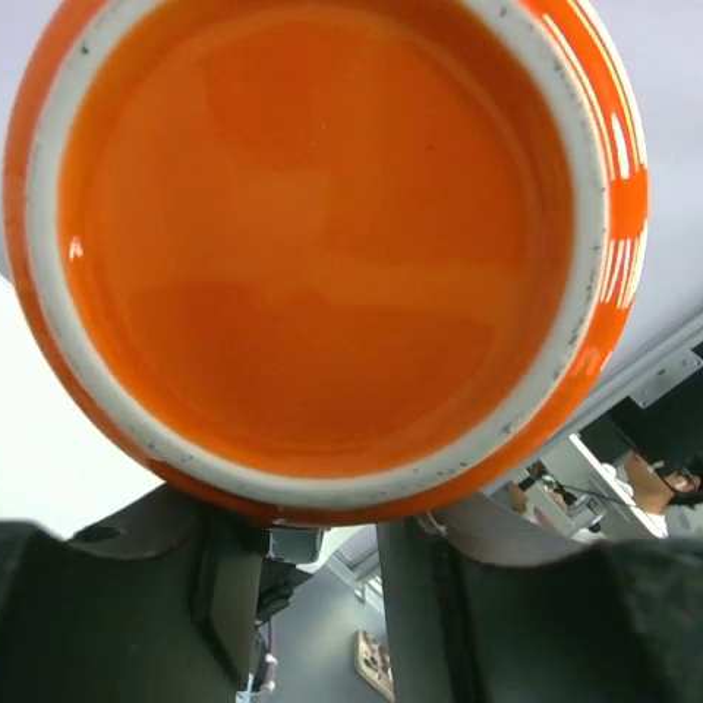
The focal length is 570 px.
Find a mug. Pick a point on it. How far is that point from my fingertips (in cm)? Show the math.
Where the fingertips would meet: at (318, 426), depth ~ 14.9 cm
Mug: at (328, 237), depth ~ 7.6 cm
Forward = object depth - fingertip depth = 7.6 - 14.9 = -7.3 cm
Right of the fingertips ~ 0.1 cm
Down from the fingertips ~ -3.4 cm
Total distance = sqrt(forward**2 + right**2 + down**2) = sqrt((-7.3)**2 + 0.1**2 + (-3.4)**2) = 8.1 cm
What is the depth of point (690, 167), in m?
0.740
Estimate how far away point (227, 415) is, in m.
0.081
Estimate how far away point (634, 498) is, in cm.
91.7
